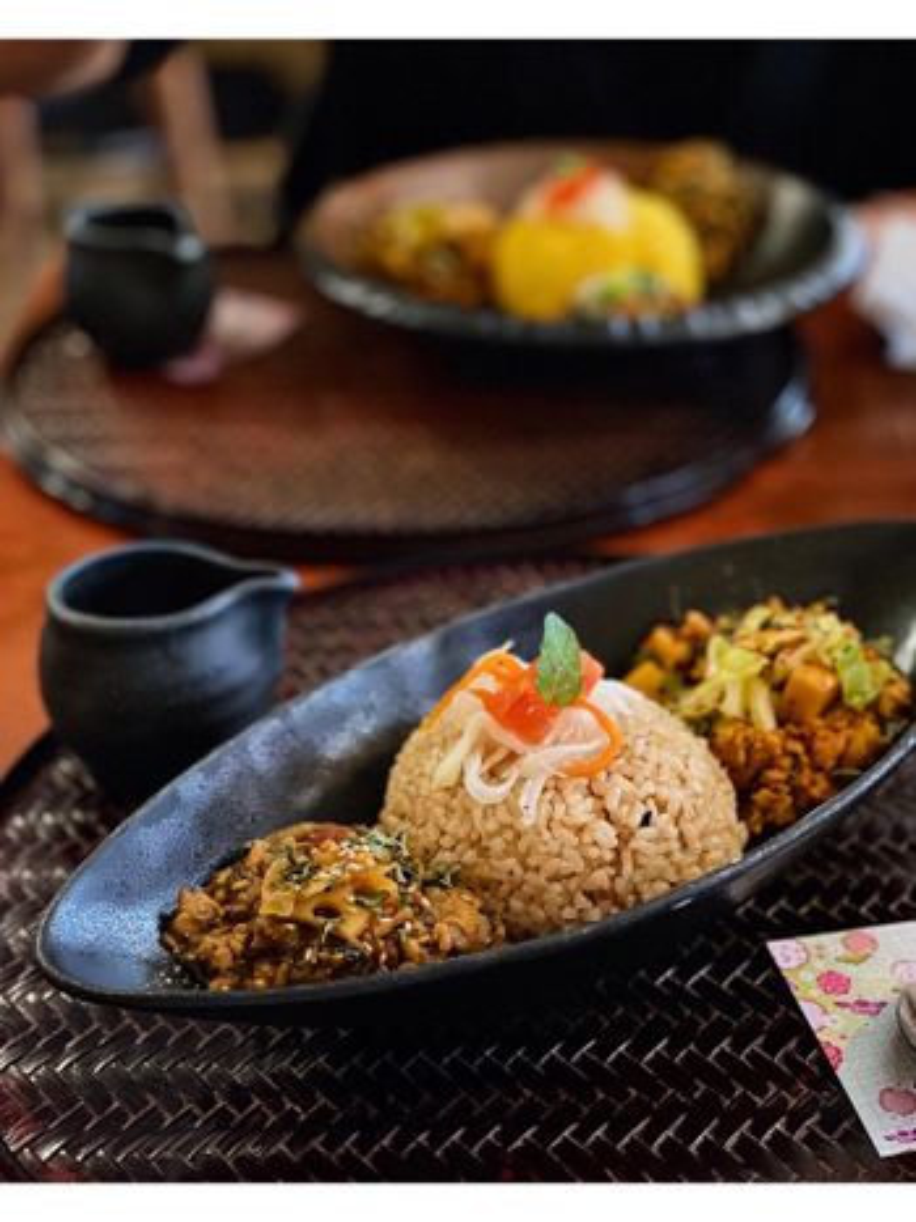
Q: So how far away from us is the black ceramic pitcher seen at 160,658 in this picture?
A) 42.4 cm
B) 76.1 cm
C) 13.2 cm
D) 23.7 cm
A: B
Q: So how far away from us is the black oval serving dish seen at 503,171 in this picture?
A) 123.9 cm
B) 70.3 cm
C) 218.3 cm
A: A
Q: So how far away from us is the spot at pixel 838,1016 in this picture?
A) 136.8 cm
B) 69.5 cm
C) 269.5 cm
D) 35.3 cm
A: B
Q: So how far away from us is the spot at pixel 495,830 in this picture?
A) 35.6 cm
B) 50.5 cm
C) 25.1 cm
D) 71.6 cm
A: D
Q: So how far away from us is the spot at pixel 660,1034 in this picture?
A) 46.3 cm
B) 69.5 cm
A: B
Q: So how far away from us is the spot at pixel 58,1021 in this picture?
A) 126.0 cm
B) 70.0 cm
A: B
